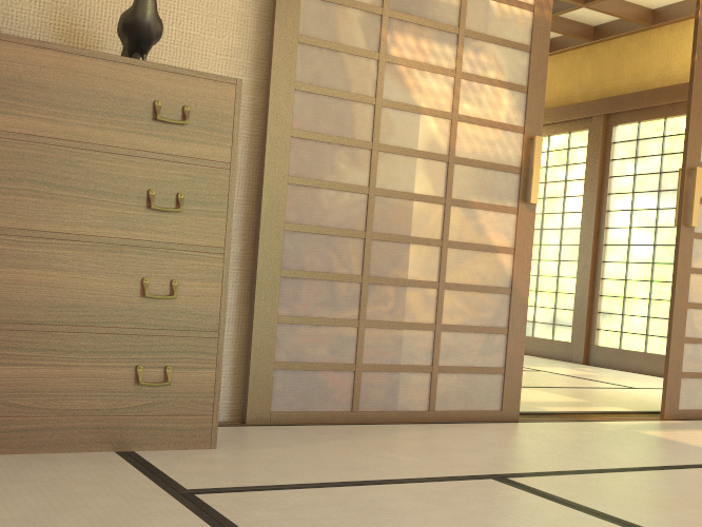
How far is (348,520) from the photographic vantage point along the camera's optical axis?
2228 millimetres

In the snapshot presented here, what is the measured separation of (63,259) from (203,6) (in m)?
1.27

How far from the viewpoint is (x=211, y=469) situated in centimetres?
271

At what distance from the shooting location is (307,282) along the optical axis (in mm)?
3708

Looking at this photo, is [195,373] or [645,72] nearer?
[195,373]

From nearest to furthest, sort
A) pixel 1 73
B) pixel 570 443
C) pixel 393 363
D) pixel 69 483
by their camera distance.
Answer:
1. pixel 69 483
2. pixel 1 73
3. pixel 570 443
4. pixel 393 363

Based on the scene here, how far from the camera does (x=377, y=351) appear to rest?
3.86 metres

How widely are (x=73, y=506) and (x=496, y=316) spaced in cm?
235

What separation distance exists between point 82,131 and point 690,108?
10.2 feet

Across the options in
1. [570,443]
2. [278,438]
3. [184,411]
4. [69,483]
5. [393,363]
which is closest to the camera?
[69,483]

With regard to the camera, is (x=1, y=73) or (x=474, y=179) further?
(x=474, y=179)

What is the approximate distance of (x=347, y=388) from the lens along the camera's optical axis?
380 cm

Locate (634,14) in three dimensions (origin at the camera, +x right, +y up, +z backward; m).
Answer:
(2.33, 2.05, -7.66)

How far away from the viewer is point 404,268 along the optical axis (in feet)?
12.8

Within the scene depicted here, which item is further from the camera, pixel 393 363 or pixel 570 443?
pixel 393 363

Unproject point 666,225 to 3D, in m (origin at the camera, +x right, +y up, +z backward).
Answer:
(2.59, 0.32, -7.53)

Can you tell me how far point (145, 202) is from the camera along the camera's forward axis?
9.58 ft

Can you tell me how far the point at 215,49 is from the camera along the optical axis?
3.63 metres

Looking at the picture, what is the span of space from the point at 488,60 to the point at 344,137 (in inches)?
31.4

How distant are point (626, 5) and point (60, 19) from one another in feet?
18.1

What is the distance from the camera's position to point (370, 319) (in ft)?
12.6

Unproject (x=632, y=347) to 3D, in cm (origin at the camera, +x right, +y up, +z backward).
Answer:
(239, -71, -774)

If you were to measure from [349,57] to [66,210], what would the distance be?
143cm
